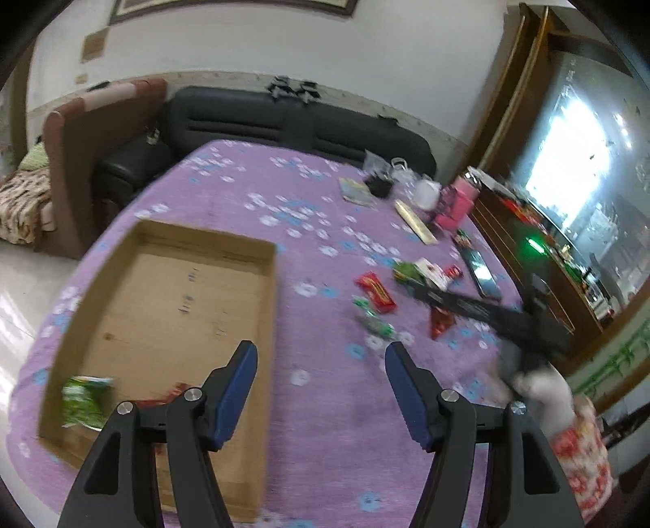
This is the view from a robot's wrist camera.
- Are the camera and the cardboard tray located at [266, 325] separated by more than 10 cm? Answer in JSON.
- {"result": true}
- is the surface at [218, 183] more distant from the lens than the surface at [250, 312]
Answer in JSON.
- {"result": true}
- What is the distance between the camera and the surface at [357, 460], in centimetres? Answer in JSON.
- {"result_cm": 18.5}
- distance from camera to the surface at [120, 225], in centimetres? Answer in JSON.
- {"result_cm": 28.2}
- the surface at [269, 233] or the surface at [330, 128] nearer to camera
Answer in JSON.
- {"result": "surface at [269, 233]"}
- Depth of the surface at [256, 337] from the viewer, in centimetres? Answer in JSON.
- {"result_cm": 24.9}
